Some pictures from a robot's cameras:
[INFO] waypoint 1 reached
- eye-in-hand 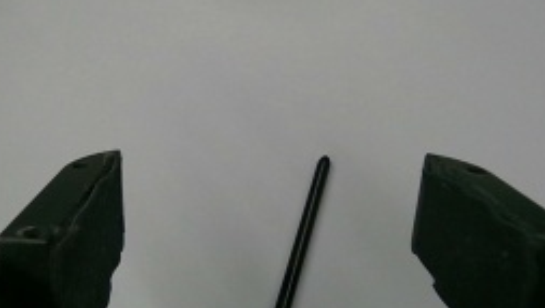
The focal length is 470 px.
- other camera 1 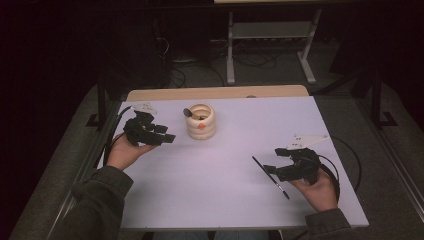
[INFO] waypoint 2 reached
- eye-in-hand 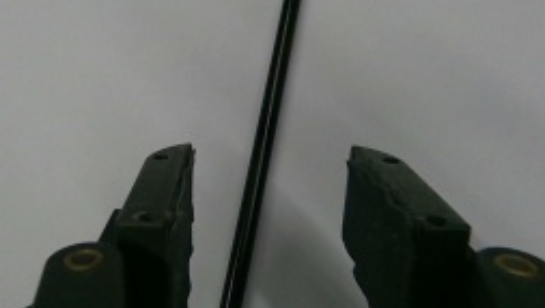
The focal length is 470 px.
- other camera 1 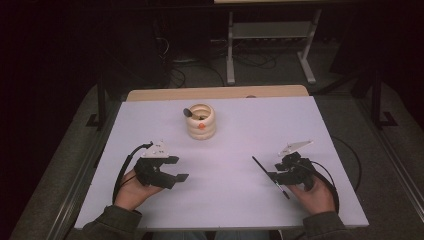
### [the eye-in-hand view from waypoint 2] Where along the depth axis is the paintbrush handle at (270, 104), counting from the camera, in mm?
around 142 millimetres

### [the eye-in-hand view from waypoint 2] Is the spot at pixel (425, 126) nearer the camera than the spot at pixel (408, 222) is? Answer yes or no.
no

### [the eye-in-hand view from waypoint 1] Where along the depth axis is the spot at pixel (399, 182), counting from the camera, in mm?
around 206 millimetres

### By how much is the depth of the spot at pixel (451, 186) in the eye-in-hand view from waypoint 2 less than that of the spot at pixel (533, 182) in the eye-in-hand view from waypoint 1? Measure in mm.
71 millimetres

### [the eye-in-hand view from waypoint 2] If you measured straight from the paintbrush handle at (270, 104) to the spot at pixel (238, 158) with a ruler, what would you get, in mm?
around 19 millimetres

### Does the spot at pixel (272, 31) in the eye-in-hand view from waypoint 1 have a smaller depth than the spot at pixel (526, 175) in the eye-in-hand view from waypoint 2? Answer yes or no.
no

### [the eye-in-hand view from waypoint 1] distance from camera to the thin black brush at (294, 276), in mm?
around 180 millimetres

